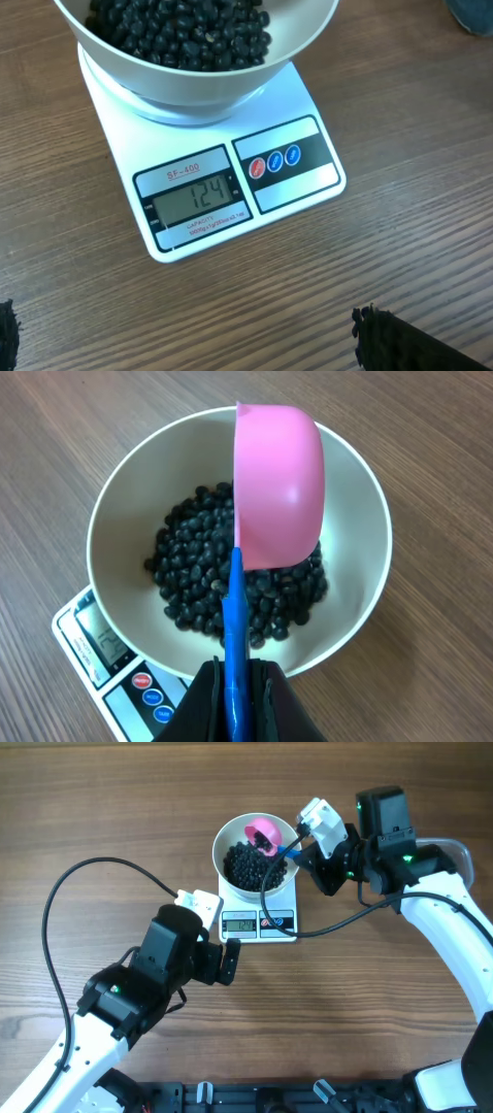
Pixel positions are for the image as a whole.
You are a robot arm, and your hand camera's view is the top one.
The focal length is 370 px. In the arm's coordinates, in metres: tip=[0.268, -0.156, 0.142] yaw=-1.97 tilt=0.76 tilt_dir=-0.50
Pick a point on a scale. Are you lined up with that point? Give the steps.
Scale: pixel (297, 162)
Where the gripper would land if lowered vertically: (172, 316)
Offset right in the image ≈ 0.085 m
Offset up in the image ≈ 0.105 m
Image right, in the arm's axes = (cos(yaw), sin(yaw)) = (cos(-1.97), sin(-1.97)) = (-0.389, -0.921)
Image up, in the arm's axes = (-sin(yaw), cos(yaw)) = (0.921, -0.389)
Move = offset right × image right + offset up × image up = 0.085 × (-0.389, -0.921) + 0.105 × (0.921, -0.389) = (0.064, -0.119) m
New position = tip + move = (0.268, -0.156) + (0.064, -0.119) = (0.332, -0.275) m
Distance to move = √(0.064² + (-0.119)²) = 0.135 m
Lined up (within 0.02 m)? 0.135 ≥ 0.02, so no
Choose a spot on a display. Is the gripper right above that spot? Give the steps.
Display: pixel (201, 198)
Where the gripper would land if lowered vertically: (172, 316)
Offset right in the image ≈ 0.016 m
Offset up in the image ≈ 0.075 m
Image right, in the arm's axes = (cos(yaw), sin(yaw)) = (cos(-1.97), sin(-1.97)) = (-0.389, -0.921)
Image up, in the arm's axes = (-sin(yaw), cos(yaw)) = (0.921, -0.389)
Move = offset right × image right + offset up × image up = 0.016 × (-0.389, -0.921) + 0.075 × (0.921, -0.389) = (0.063, -0.044) m
New position = tip + move = (0.268, -0.156) + (0.063, -0.044) = (0.331, -0.200) m
Distance to move = √(0.063² + (-0.044)²) = 0.077 m
Lined up (within 0.02 m)? 0.077 ≥ 0.02, so no
